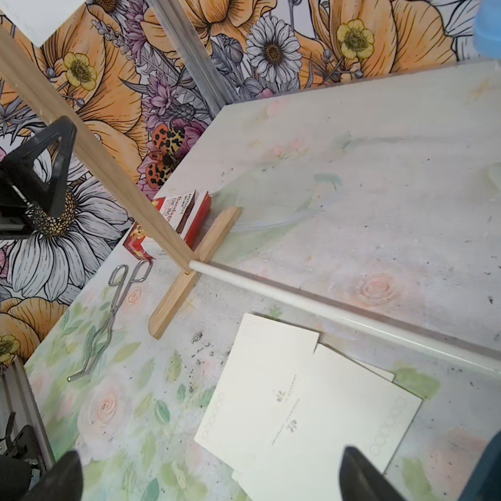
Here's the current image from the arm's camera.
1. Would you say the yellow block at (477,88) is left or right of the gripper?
No yellow block in this image.
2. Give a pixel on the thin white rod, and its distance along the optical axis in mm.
(357,318), 298 millimetres
